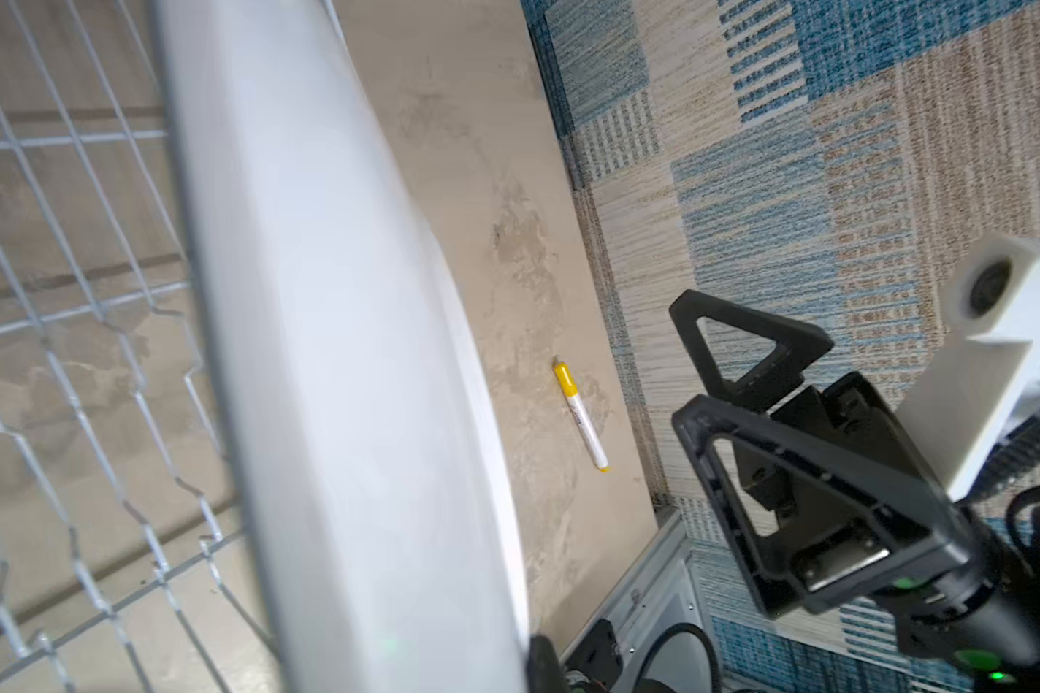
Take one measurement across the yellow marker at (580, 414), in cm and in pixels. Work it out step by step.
Real size ~ 14.2 cm
Edges: (556, 359), (605, 470)
Size in pixels = sqrt((605 - 556)**2 + (470 - 359)**2) = 121 px
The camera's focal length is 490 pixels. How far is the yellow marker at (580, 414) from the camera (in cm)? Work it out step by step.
Depth = focal length * real size / size in pixels = 490 * 14.2 / 121 = 57.5 cm
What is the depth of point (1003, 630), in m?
0.209
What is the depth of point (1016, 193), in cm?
38.8
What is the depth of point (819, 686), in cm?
67.2
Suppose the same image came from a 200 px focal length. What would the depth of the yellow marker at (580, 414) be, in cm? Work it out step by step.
Depth = focal length * real size / size in pixels = 200 * 14.2 / 121 = 23.5 cm
